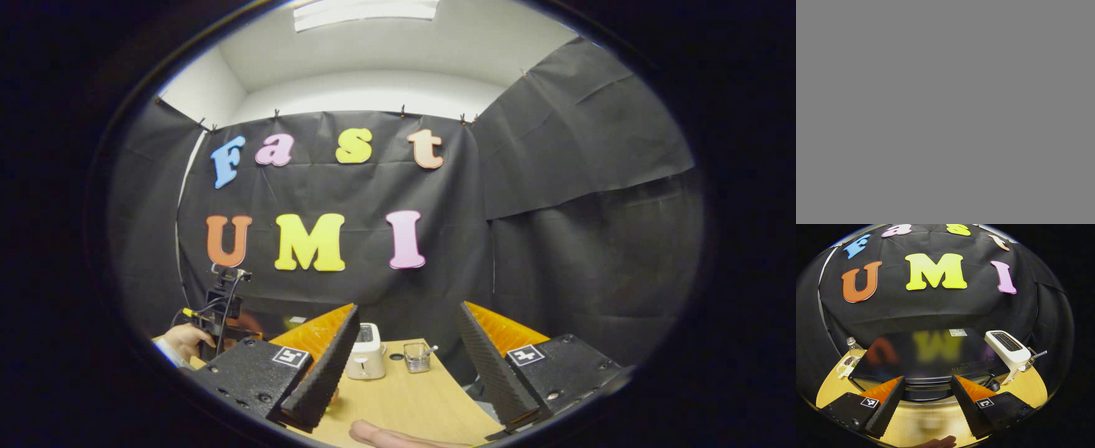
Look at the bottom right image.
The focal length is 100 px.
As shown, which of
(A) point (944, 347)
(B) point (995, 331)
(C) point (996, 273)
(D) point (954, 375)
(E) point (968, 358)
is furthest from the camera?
(C) point (996, 273)

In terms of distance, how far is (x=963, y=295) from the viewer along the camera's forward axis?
50.8cm

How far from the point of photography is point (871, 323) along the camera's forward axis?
1.528 feet

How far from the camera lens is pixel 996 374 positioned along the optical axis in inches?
5.58

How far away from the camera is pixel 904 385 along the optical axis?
11.8cm

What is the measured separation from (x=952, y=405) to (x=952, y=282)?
602 millimetres

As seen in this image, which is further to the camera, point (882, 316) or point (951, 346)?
point (882, 316)

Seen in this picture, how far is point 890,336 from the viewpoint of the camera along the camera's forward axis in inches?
10.10

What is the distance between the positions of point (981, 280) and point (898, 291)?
0.477m

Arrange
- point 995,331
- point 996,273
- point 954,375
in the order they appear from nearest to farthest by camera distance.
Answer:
point 954,375 → point 995,331 → point 996,273

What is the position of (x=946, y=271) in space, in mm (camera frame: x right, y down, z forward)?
(23, -402, 436)

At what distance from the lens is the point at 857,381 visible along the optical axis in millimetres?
107

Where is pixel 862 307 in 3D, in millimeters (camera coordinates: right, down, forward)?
(-467, -197, 407)

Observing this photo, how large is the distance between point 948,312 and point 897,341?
36.6 cm

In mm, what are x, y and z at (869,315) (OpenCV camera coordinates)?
(-432, -141, 442)

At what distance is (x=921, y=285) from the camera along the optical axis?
17.73 inches

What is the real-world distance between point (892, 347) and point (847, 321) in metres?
0.558

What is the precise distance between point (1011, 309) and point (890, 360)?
0.742m

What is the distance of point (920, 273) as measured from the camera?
42.0cm

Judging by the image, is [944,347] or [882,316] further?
[882,316]

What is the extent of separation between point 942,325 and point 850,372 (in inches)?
21.94

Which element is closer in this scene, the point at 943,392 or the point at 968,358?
the point at 943,392

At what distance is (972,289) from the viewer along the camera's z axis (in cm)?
49.8
